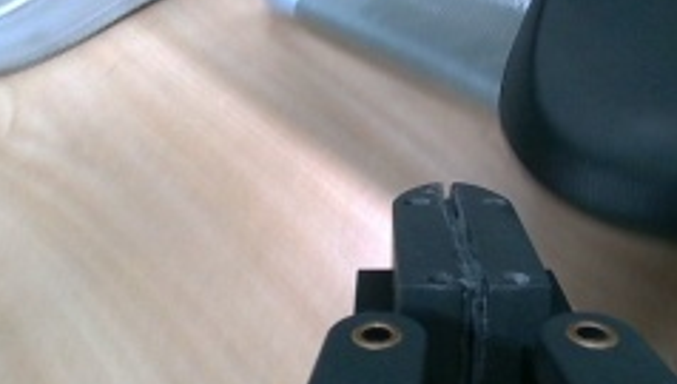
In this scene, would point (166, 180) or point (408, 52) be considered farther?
point (166, 180)

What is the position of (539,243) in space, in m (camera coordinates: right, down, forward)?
(0.053, 0.014, 0.159)

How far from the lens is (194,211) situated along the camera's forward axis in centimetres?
21.7

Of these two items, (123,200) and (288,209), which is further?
(123,200)

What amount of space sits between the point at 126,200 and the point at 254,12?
100mm

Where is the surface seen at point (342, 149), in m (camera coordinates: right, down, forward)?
(0.002, -0.014, 0.207)

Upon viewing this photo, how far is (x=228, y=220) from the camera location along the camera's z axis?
0.21 metres

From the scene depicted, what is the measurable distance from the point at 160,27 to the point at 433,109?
0.16 meters

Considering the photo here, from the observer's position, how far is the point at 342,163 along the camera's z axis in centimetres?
20.3

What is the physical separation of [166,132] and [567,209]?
0.16 meters

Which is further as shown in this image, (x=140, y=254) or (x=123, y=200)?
(x=123, y=200)

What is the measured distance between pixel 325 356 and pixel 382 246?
112mm

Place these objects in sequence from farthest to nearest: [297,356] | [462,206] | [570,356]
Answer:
1. [297,356]
2. [462,206]
3. [570,356]

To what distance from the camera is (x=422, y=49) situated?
0.21 metres

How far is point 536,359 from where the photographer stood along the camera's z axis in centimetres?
7.1

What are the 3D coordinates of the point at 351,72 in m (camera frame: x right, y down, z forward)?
(0.005, -0.044, 0.228)

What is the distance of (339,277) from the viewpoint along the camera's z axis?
0.18 metres

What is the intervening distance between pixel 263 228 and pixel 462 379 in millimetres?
129

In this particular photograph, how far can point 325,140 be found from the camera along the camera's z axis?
21.3cm

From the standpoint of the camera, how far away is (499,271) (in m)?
0.08

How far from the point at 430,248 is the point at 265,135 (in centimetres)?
14.9

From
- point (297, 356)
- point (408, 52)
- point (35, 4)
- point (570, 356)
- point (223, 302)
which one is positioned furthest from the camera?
point (35, 4)

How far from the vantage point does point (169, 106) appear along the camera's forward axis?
0.850 ft
